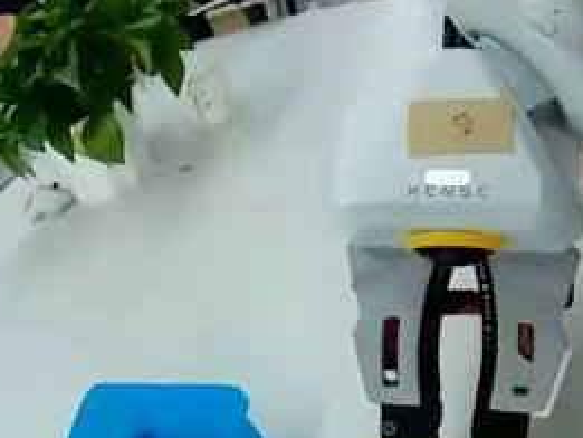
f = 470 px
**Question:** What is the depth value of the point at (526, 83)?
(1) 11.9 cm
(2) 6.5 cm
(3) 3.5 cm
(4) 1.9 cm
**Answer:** (1)

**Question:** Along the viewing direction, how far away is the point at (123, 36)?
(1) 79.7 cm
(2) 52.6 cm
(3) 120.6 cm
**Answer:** (2)

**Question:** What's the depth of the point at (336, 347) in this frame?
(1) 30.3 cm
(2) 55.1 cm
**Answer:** (1)

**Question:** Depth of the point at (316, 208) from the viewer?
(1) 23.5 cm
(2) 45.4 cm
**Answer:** (2)

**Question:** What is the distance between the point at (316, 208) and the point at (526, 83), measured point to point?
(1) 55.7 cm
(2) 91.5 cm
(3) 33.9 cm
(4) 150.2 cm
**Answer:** (3)

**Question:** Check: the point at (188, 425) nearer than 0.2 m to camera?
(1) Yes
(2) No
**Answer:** (2)

